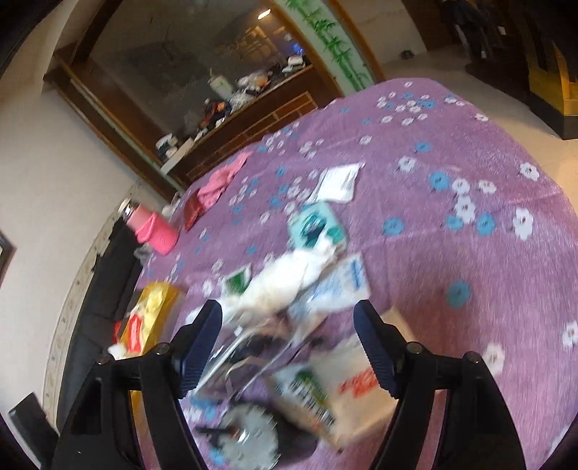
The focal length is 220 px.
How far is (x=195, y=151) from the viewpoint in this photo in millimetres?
1226

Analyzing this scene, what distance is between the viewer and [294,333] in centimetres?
18.9

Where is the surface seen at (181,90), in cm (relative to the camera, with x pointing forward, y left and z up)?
(105.2, 68.4, 97.9)

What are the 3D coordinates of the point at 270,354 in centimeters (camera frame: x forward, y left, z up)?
(16.7, 1.5, -9.1)

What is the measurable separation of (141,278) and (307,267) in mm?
590

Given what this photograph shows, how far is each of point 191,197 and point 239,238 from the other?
343 millimetres

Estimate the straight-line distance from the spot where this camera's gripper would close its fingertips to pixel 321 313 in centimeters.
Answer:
5.6

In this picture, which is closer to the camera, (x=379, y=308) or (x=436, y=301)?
(x=436, y=301)

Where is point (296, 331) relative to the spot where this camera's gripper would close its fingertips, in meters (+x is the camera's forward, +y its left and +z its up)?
(0.061, -0.006, -0.043)

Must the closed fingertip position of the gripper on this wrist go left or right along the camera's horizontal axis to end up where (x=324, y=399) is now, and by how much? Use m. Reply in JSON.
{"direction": "right", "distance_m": 0.024}

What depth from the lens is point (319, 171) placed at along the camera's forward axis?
0.34 m

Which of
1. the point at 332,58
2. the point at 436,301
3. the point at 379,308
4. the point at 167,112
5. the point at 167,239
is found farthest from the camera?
the point at 167,112

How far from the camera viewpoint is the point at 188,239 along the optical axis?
494mm

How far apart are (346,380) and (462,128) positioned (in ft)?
1.07

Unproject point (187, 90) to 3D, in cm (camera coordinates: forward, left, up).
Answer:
(105.4, 64.0, 97.1)

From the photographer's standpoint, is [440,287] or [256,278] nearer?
[440,287]

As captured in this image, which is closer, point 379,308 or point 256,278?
point 379,308

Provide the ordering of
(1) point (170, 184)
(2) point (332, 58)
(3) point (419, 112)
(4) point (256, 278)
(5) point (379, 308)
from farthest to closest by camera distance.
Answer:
(1) point (170, 184), (2) point (332, 58), (3) point (419, 112), (4) point (256, 278), (5) point (379, 308)

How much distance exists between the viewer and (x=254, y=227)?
0.34 meters

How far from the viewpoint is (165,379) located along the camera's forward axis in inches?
2.15

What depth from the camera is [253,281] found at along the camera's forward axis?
0.21 m

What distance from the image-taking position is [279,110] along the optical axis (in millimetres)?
982

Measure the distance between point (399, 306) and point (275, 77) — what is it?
1182 mm

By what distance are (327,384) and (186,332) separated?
103mm

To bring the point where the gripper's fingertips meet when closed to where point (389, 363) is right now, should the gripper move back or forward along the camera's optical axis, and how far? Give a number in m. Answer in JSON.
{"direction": "back", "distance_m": 0.063}

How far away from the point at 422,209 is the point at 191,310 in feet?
1.11

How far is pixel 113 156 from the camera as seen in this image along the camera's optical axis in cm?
138.3
